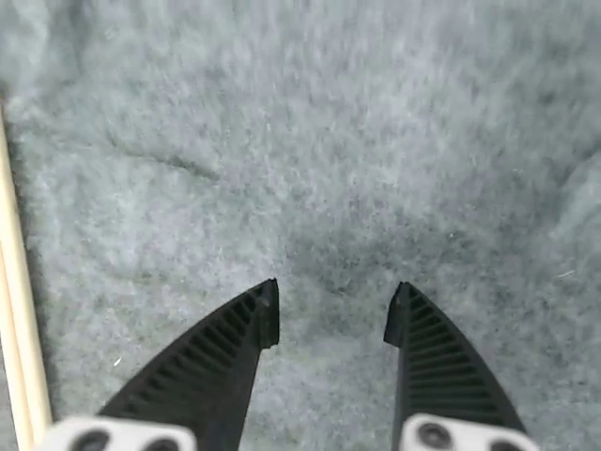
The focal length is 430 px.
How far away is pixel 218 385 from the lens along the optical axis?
0.088 m

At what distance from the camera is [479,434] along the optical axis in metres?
0.072

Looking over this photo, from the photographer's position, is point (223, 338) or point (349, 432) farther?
point (349, 432)

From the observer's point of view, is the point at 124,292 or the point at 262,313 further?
the point at 124,292

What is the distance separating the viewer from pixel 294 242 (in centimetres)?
13.7

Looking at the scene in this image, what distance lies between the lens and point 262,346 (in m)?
0.116

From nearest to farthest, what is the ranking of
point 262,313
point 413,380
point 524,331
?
point 413,380 → point 262,313 → point 524,331

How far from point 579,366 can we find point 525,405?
0.83 inches

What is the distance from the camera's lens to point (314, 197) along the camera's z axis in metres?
0.136

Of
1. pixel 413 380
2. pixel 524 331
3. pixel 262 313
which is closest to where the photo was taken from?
pixel 413 380

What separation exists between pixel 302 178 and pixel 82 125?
0.240ft

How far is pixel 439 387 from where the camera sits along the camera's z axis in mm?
87

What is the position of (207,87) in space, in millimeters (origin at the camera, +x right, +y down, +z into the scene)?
(-29, -42, 136)

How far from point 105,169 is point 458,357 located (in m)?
0.117

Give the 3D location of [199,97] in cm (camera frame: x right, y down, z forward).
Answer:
(-3.1, -3.9, 13.6)

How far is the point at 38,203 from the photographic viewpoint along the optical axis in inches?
5.51

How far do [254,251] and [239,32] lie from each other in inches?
2.72

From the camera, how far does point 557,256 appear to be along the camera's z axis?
134 millimetres

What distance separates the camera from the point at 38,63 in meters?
0.138

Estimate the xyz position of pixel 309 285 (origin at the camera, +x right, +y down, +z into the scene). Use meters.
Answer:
(0.004, 0.021, 0.137)

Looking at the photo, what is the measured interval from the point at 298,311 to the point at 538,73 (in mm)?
105

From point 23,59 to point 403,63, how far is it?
0.121m
